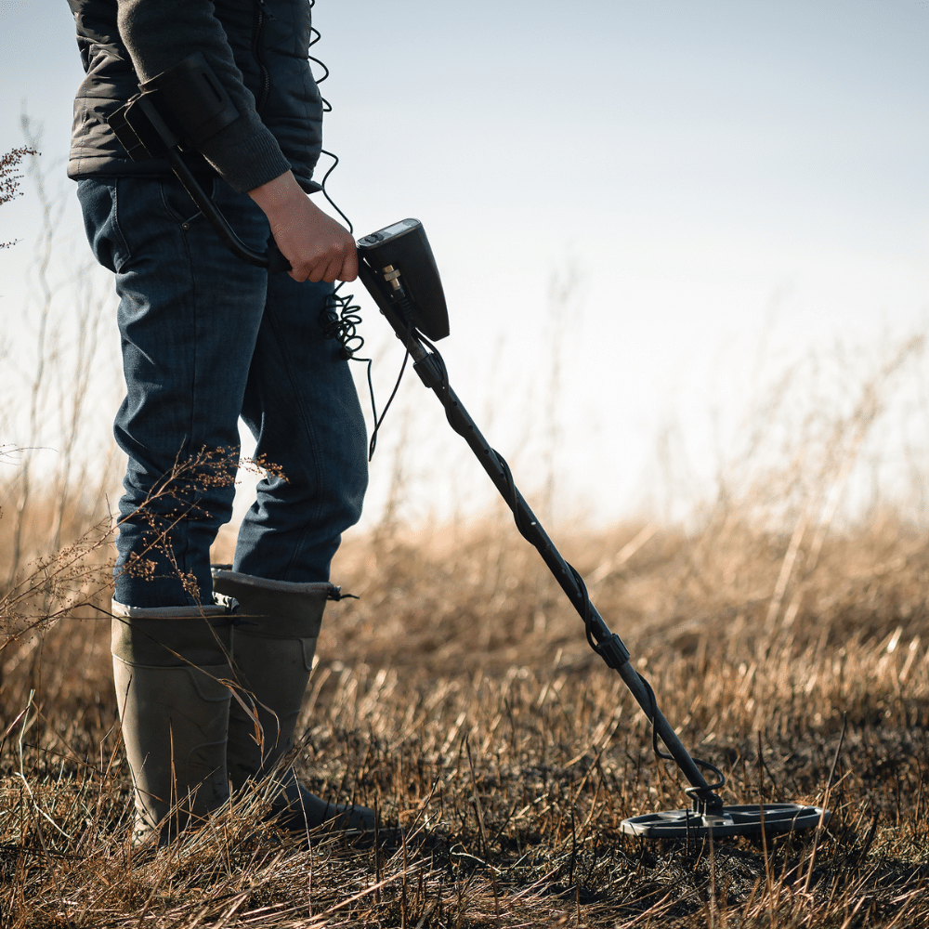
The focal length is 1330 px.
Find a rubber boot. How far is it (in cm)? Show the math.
Position in the image: (278, 693)
Opposite edges: (261, 578), (298, 830)
Apparent size = √((298 - 261)² + (830 - 578)²) = 255 px
Physical size ≈ 37.6 cm
Distance = focal length · physical size / apparent size = 1330 · 37.6 / 255 = 196.1 cm
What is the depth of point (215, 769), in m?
1.80
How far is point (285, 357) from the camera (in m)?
1.91
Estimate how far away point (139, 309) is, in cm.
175.8
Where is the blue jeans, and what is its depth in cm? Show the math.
Position in the image: (215, 382)
Opposite edges: (167, 177), (260, 575)
Apparent size = √((260 - 167)² + (575 - 177)²) = 409 px
Physical size ≈ 54.5 cm
Distance = focal length · physical size / apparent size = 1330 · 54.5 / 409 = 177.2 cm
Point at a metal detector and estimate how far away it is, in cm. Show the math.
Position in the image: (414, 326)
Opposite edges: (175, 70), (765, 833)
Apparent size = √((765 - 175)² + (833 - 70)²) = 965 px
Physical size ≈ 133.8 cm
Distance = focal length · physical size / apparent size = 1330 · 133.8 / 965 = 184.4 cm
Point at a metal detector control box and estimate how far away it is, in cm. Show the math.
Position in the image: (409, 272)
Opposite edges: (383, 228), (444, 337)
Apparent size = √((444 - 383)² + (337 - 228)²) = 125 px
Physical size ≈ 17.4 cm
Distance = focal length · physical size / apparent size = 1330 · 17.4 / 125 = 185.1 cm
